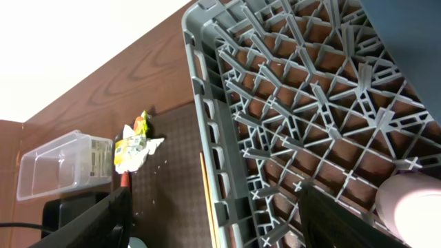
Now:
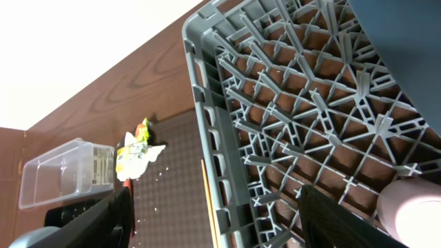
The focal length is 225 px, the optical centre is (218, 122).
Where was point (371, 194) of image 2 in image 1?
[369, 188]
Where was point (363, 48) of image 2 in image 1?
[365, 41]
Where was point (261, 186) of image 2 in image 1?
[260, 179]
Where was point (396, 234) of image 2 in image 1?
[395, 229]
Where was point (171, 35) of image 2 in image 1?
[170, 26]
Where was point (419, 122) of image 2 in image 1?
[421, 117]
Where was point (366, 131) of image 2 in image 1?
[367, 125]
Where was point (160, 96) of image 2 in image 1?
[159, 89]
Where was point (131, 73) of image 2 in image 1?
[129, 65]
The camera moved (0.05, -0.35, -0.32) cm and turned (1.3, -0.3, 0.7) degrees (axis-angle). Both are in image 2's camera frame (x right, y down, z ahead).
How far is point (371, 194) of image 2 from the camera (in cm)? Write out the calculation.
Same point in image 1: (369, 188)
Lens distortion: small
With the camera's turn undone = (369, 188) rotated by (-1.3, 0.3, -0.7) degrees = (373, 192)
Parallax in x = 373 - 371 = 2 px, too small to triangulate
Depth by eye ≈ 28.2 cm
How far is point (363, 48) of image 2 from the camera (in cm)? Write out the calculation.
Same point in image 1: (365, 41)
Lens distortion: small
With the camera's turn undone = (365, 41) rotated by (-1.3, 0.3, -0.7) degrees = (365, 45)
Parallax in y = 45 - 48 = -3 px, too small to triangulate
Depth by eye ≈ 30.7 cm
